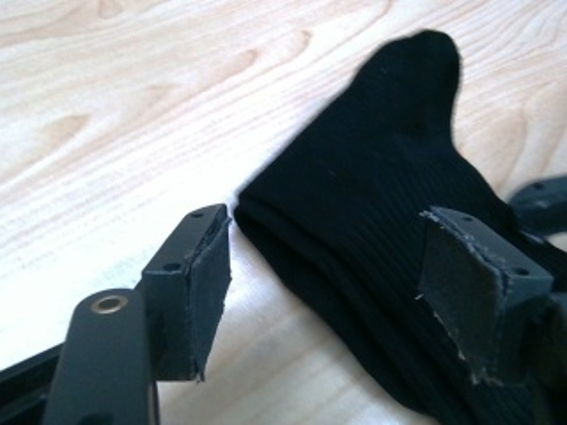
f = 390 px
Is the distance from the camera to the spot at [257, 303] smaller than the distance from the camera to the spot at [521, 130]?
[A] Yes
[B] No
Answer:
A
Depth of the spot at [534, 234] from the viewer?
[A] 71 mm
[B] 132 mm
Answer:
B
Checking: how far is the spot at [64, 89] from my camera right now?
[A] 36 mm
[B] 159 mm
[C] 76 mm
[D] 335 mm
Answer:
B
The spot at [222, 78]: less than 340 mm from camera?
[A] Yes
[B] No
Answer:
A
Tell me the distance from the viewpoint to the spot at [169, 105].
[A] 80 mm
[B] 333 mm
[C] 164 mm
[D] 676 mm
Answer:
C
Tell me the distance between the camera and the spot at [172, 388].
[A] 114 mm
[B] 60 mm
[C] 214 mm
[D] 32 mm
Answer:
A
